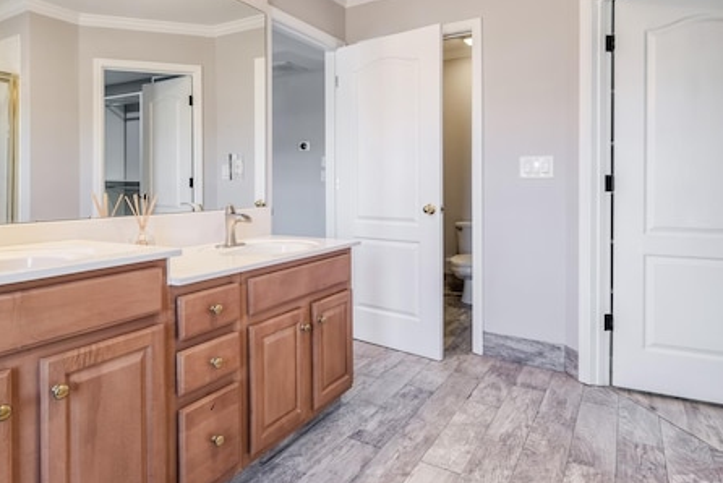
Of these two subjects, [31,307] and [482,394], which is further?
[482,394]

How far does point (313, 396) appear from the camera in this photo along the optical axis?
2.00 m

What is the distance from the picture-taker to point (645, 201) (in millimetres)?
2516

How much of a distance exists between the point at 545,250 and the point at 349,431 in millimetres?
1499

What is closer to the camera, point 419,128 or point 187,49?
point 187,49

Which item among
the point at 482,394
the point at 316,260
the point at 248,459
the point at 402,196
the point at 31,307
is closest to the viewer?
the point at 31,307

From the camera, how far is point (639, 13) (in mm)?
2461

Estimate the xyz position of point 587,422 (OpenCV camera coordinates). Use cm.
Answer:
(98, 78, 227)

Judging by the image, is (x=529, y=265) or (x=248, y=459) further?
(x=529, y=265)

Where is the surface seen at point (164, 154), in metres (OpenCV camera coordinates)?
(-0.82, -0.36, 1.98)

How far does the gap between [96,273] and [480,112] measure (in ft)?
7.81

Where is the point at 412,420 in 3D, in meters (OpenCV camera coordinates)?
(0.22, 0.79, 2.24)

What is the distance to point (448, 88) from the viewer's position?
4669mm

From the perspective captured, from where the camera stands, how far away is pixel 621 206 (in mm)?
2564

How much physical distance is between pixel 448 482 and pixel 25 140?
1.84m

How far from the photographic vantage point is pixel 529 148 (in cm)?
283

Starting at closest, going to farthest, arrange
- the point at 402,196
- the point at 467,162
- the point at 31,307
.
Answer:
the point at 31,307, the point at 402,196, the point at 467,162

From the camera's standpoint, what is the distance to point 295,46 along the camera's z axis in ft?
12.5

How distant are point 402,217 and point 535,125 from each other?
900 mm

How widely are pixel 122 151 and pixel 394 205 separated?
168 cm

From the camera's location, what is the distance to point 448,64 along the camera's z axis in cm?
461

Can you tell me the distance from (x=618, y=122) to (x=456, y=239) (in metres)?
2.40

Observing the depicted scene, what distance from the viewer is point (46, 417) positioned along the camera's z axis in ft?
3.43
